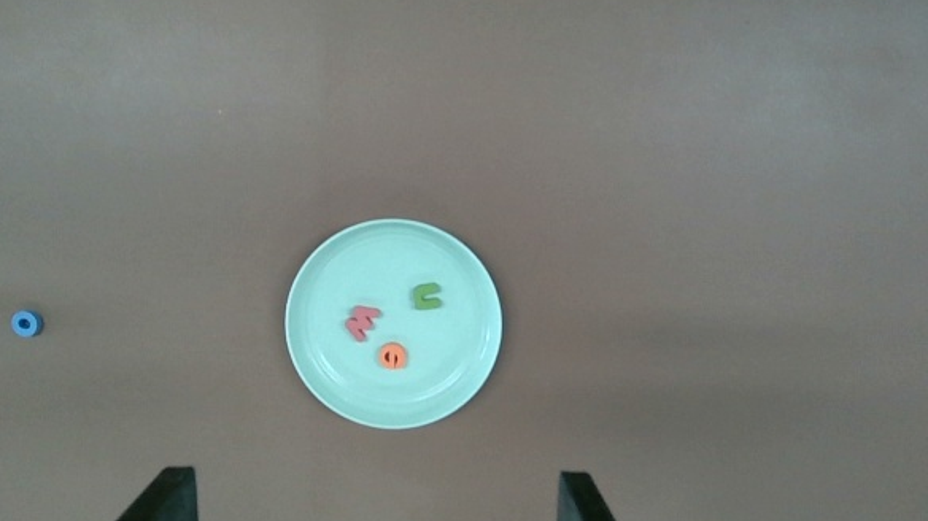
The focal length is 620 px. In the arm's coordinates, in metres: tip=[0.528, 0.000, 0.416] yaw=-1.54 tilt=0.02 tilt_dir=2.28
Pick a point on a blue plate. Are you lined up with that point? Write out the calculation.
Blue plate: at (399, 267)
Where the gripper would land: (415, 267)
Offset right in the image: about -0.014 m
Offset up in the image: about 0.000 m
Image right, in the arm's axes = (cos(yaw), sin(yaw)) = (cos(-1.54), sin(-1.54)) = (0.031, -1.000)
Image up, in the arm's axes = (-sin(yaw), cos(yaw)) = (1.000, 0.031)
Move = offset right * image right + offset up * image up = -0.014 * (0.031, -1.000) + 0.000 * (1.000, 0.031) = (0.000, 0.014) m
Goal = tip + move = (0.528, 0.000) + (0.000, 0.014) = (0.528, 0.014) m
Length of the move = sqrt(0.000^2 + 0.014^2) = 0.014 m
Lined up (within 0.02 m)? 0.014 < 0.02, so yes
